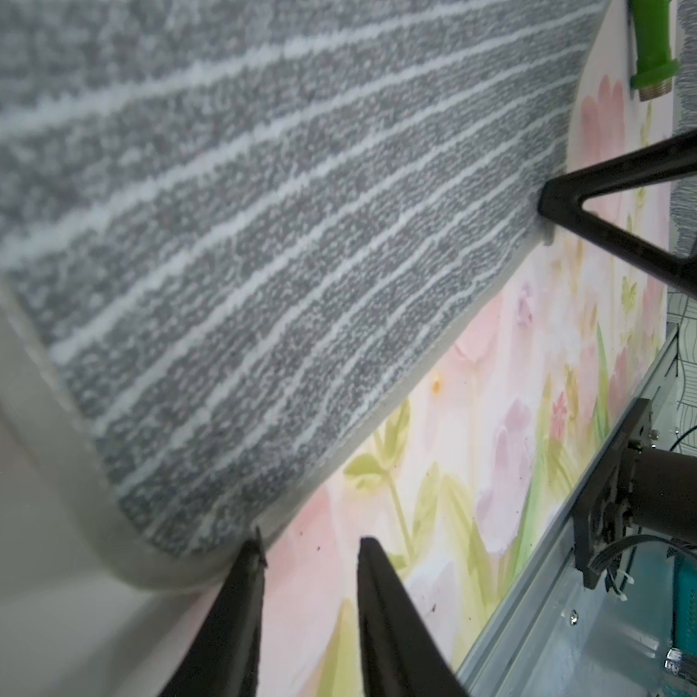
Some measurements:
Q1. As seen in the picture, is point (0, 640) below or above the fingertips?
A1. below

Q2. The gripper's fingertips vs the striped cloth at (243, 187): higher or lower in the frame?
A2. lower

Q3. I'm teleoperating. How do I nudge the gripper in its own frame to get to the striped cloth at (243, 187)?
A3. left by 0.013 metres / up by 0.079 metres / forward by 0.014 metres

